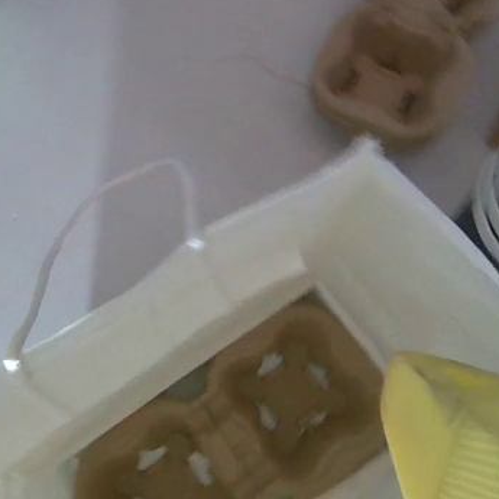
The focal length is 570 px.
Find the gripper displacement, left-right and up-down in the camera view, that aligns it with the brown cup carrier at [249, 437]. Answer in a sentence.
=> For a straight-on approach to the brown cup carrier at [249, 437], shift the end effector 5.0 cm right and 24.2 cm down.
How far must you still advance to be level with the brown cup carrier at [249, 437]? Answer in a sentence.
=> The approach-axis offset between the TCP and the brown cup carrier at [249, 437] is 18.1 cm.
